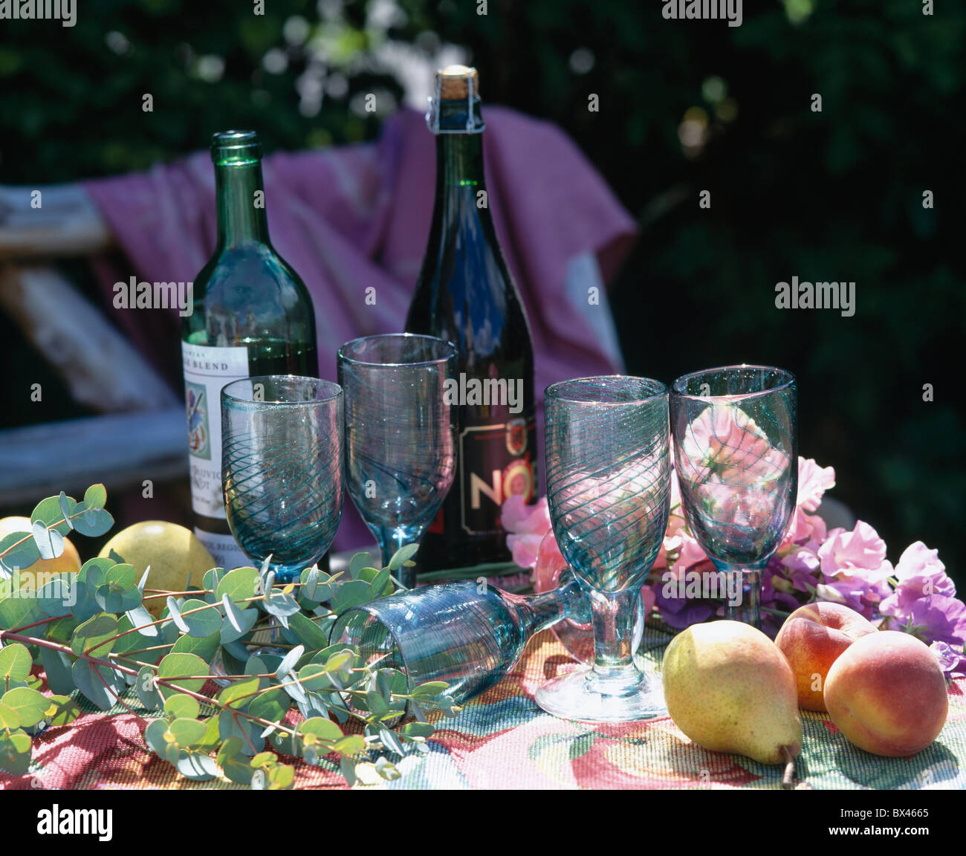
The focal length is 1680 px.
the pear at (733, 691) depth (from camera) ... 81.3 cm
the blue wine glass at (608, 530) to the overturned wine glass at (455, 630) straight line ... 9.7 cm
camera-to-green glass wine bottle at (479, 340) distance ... 112.1 cm
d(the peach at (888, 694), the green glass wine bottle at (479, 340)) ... 41.4 cm
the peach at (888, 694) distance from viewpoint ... 80.8 cm
